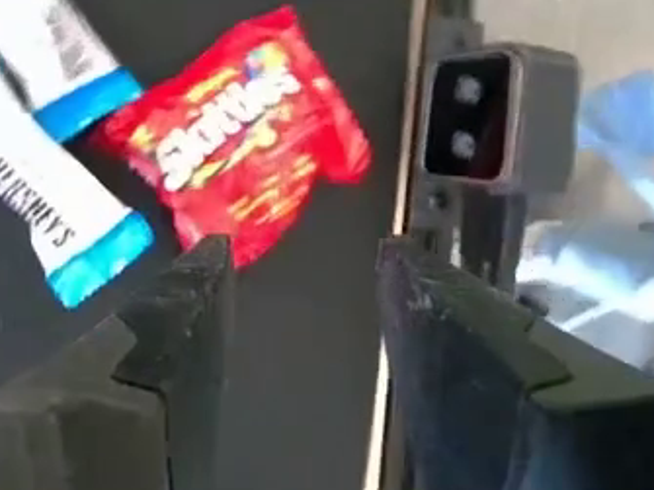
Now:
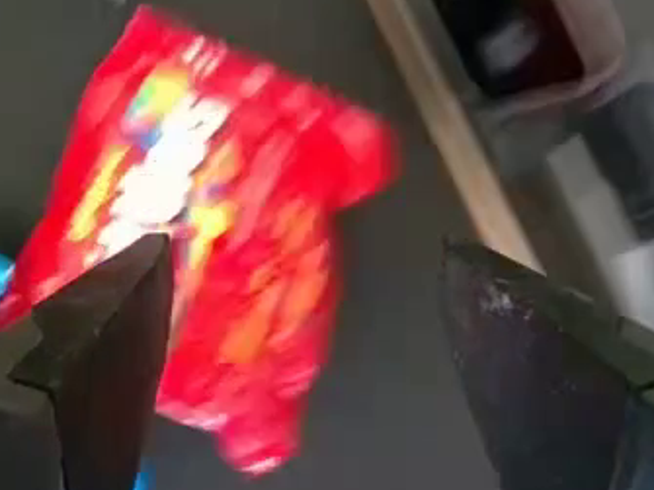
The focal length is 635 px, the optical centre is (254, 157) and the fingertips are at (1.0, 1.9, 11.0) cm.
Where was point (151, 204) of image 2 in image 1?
[238, 107]
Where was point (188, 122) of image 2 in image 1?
[277, 79]
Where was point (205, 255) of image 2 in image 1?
[252, 151]
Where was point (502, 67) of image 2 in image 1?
[458, 155]
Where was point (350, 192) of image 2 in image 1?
[334, 171]
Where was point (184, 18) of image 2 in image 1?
[303, 27]
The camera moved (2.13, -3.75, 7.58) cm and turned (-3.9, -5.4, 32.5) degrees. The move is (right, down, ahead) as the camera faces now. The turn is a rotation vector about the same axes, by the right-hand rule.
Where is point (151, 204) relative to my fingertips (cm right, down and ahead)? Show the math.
Match in image 1: (238, 107)
Lens distortion: small
With the camera's turn undone = (238, 107) rotated by (3.9, 5.4, -32.5) degrees = (258, 65)
Disparity in y = 65 − 204 = -139 px
Pixels from centre = 65 − 157 = -92 px
Depth = (focal length × move down − pixels from centre × move ahead) / disparity = (635 × (-3.75) − (-92) × 7.58) / (-139) = (-2381.25 − (-697.36)) / (-139) = -1683.89 / (-139) = 12.1 cm
Right of the camera = (x − centre x) × depth / focal length = (151 − 254) × 12.1 / 635 = -2.0 cm
Down from the camera = (y − centre y) × depth / focal length = (204 − 157) × 12.1 / 635 = 0.9 cm
From the fingertips = (right, down, depth) − fingertips = (-2.0, 0.9, 12.1) − (1.0, 1.9, 11.0) = (-3.0, -1.0, 1.1) cm
Between the fingers? maybe
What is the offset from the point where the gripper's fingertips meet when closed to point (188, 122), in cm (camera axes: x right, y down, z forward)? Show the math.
Match in image 1: (277, 79)
Lens distortion: small
With the camera's turn undone = (277, 79) rotated by (3.9, 5.4, -32.5) degrees = (276, 20)
Disparity in y = 20 − 122 = -102 px
Pixels from centre = 20 − 157 = -137 px
Depth = (focal length × move down − pixels from centre × move ahead) / disparity = (635 × (-3.75) − (-137) × 7.58) / (-102) = (-2381.25 − (-1038.46)) / (-102) = -1342.79 / (-102) = 13.2 cm
Right of the camera = (x − centre x) × depth / focal length = (188 − 254) × 13.2 / 635 = -1.4 cm
Down from the camera = (y − centre y) × depth / focal length = (122 − 157) × 13.2 / 635 = -0.7 cm
From the fingertips = (right, down, depth) − fingertips = (-1.4, -0.7, 13.2) − (1.0, 1.9, 11.0) = (-2.4, -2.6, 2.2) cm
Between the fingers? no
